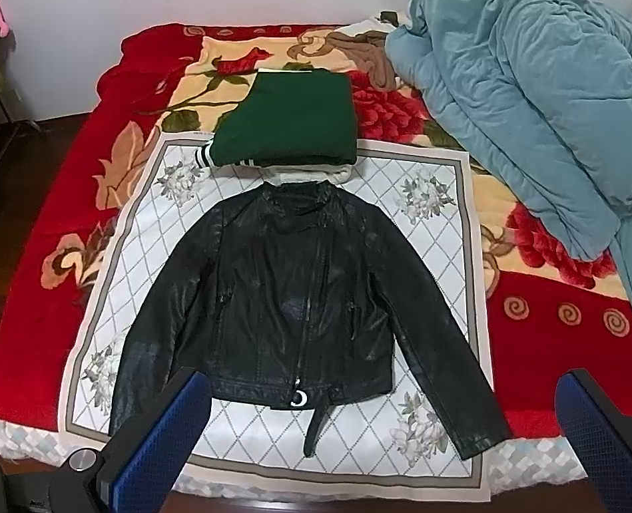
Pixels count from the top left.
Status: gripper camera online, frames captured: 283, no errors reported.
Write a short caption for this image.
Black jacket laid flat on a bed
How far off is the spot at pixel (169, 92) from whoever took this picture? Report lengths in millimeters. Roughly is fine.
1211
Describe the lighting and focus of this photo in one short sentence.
The scene is evenly lit and mostly clear, with slightly soft detail.
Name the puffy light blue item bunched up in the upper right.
a comforter
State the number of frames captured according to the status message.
283 frames
